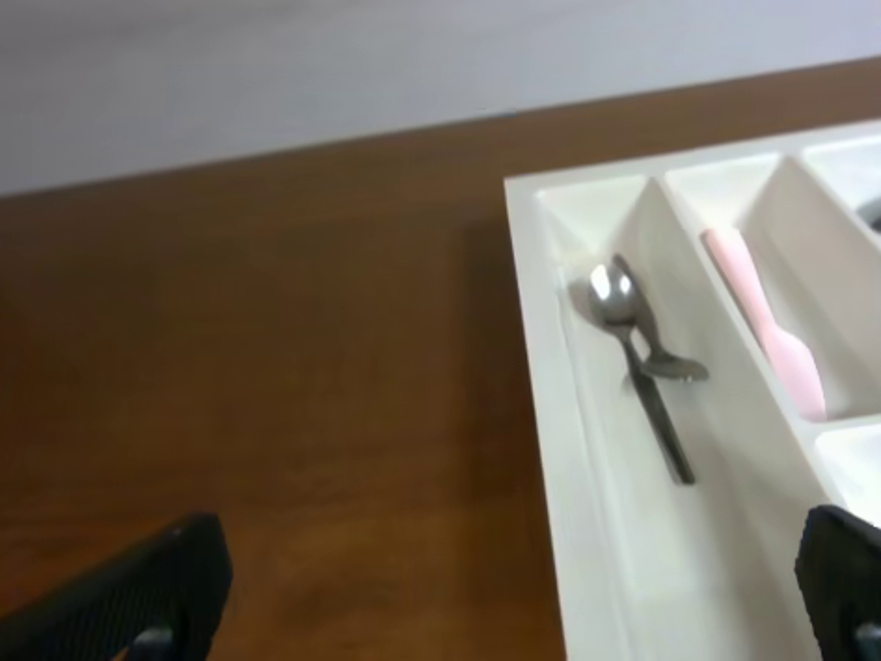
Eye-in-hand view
- How far away is the thin metal utensil handle at 647,388 from the hand's fingertips? [cm]
- 21.5 cm
- If the end effector travels 30 cm straight along where it's pointed, does it stop short of the spoon at 613,295? (yes/no)
- no
- to reach the spoon at 613,295 do the jaws go right? (yes/no)
- yes
